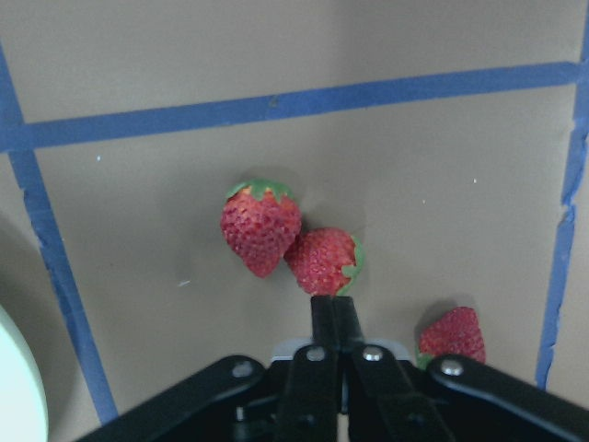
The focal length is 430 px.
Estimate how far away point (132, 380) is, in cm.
21.0
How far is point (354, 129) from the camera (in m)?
0.182
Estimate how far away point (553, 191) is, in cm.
20.6
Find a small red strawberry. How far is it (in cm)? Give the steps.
Position in the image: (260, 218)
Edge pixels: (230, 190), (287, 247)
Size in the image = √((287 − 230)² + (247 − 190)²) = 81 px
Physical size ≈ 3.4 cm
Depth = focal length × physical size / size in the image = 430 × 3.4 / 81 = 18.0 cm
